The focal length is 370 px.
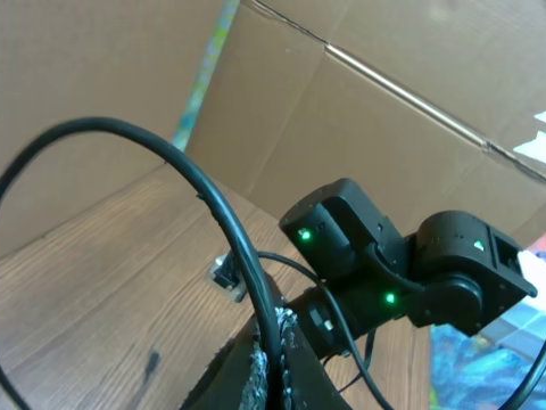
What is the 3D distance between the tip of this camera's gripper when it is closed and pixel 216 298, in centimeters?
66.5

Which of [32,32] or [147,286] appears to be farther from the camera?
[147,286]

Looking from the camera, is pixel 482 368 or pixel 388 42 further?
pixel 482 368

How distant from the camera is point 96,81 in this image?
576 millimetres

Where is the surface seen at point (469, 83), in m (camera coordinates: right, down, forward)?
(0.390, -0.241, 0.724)

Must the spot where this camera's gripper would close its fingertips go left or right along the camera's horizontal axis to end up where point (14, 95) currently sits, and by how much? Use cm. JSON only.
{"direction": "left", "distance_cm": 32.3}

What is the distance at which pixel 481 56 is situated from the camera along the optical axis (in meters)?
0.70

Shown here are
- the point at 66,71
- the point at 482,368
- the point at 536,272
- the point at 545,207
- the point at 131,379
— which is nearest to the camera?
the point at 536,272

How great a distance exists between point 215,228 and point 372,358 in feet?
1.50

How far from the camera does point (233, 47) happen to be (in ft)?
2.79

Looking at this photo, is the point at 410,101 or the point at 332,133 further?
the point at 332,133

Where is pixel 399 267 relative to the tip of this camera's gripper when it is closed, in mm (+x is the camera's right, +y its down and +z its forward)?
(98, 14, 188)

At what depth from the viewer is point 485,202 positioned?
31.94 inches

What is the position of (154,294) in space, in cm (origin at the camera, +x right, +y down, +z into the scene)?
(-21.9, 16.4, 68.1)

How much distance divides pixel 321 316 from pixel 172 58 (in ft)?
2.01

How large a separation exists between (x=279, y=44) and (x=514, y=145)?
0.54 m

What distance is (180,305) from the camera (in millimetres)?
686

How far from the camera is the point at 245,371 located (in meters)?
0.07

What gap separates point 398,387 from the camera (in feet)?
2.50

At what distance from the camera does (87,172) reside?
0.69m

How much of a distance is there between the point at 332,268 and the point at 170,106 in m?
0.66

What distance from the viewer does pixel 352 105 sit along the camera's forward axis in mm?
814

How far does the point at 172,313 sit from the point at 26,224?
11.27 inches

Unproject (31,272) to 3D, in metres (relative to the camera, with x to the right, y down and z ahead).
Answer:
(-0.402, 0.113, 0.614)

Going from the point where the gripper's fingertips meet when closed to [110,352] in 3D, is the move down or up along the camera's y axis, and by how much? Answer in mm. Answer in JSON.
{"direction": "down", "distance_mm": 195}

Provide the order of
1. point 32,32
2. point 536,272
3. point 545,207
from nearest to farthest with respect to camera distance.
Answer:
1. point 536,272
2. point 32,32
3. point 545,207

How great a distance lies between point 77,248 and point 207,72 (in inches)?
19.41
